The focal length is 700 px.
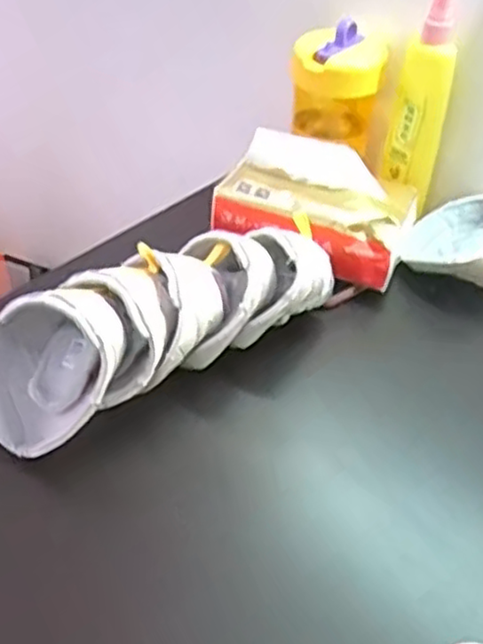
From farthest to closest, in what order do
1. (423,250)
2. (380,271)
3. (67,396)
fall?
(423,250)
(380,271)
(67,396)

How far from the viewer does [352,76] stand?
1.912ft

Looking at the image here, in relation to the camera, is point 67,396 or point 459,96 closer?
point 67,396

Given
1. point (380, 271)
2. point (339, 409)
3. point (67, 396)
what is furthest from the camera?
point (380, 271)

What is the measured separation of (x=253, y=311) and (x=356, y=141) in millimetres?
240

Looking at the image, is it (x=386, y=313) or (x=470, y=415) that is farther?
(x=386, y=313)

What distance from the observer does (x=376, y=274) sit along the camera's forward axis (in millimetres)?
564

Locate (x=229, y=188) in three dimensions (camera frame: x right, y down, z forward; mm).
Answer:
(-10, -110, 577)

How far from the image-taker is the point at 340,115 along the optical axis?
642mm

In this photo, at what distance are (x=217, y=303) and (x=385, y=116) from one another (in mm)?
248

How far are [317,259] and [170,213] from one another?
201 millimetres

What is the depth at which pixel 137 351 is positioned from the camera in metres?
0.46

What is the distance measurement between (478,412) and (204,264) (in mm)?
222

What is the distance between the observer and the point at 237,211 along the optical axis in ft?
1.91

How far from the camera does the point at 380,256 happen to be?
1.831ft

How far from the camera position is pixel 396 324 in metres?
0.57

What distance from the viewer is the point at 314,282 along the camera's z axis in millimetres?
510

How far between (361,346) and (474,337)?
3.73 inches

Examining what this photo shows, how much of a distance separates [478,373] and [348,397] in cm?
10.7

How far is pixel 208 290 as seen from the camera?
0.49 meters

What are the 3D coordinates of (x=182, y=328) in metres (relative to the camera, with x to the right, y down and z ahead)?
(-0.038, 0.004, 0.455)

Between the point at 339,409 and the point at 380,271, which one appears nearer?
the point at 339,409

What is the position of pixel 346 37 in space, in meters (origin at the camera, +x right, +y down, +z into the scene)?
(0.090, -0.243, 0.593)
